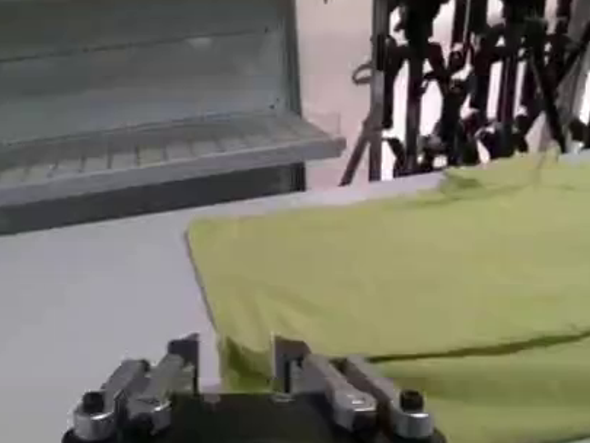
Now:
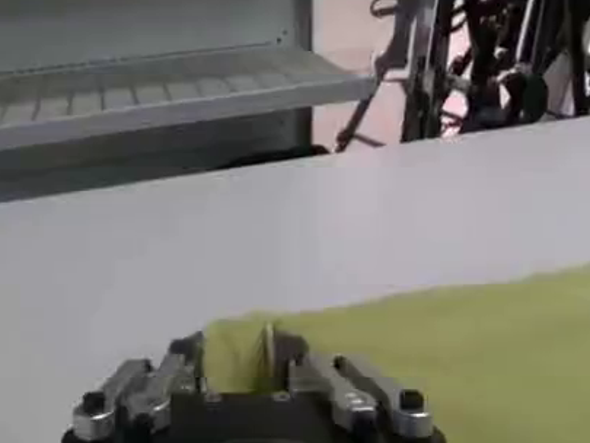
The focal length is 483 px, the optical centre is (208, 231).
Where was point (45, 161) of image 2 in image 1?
[65, 215]
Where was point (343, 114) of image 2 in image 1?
[337, 171]
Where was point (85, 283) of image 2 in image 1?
[46, 286]
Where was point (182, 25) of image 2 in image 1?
[185, 97]
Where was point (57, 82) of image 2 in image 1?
[75, 147]
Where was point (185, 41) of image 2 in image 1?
[188, 110]
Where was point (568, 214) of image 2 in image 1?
[418, 236]
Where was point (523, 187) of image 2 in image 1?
[396, 218]
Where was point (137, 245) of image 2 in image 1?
[90, 262]
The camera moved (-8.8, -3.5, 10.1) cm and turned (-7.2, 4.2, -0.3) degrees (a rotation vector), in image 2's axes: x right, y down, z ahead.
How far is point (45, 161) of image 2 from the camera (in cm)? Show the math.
Match in image 1: (65, 215)
Lens distortion: small
Corrected for the turn = (65, 215) rotated by (7.2, -4.2, 0.3) degrees = (24, 152)
Disparity in x = 24 − 45 = -21 px
Pixels from centre = 24 − 208 = -184 px
Depth = (focal length × move right − pixels from centre × move ahead) / disparity = (483 × (-8.8) − (-184) × 10.1) / (-21) = (-4250.4 − (-1858.4)) / (-21) = -2392 / (-21) = 113.9 cm
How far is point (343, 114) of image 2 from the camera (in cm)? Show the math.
Match in image 1: (337, 171)
Lens distortion: small
Corrected for the turn = (337, 171) rotated by (7.2, -4.2, 0.3) degrees = (303, 110)
Disparity in x = 303 − 343 = -40 px
Pixels from centre = 303 − 208 = 95 px
Depth = (focal length × move right − pixels from centre × move ahead) / disparity = (483 × (-8.8) − 95 × 10.1) / (-40) = (-4250.4 − 959.5) / (-40) = -5209.9 / (-40) = 130.2 cm
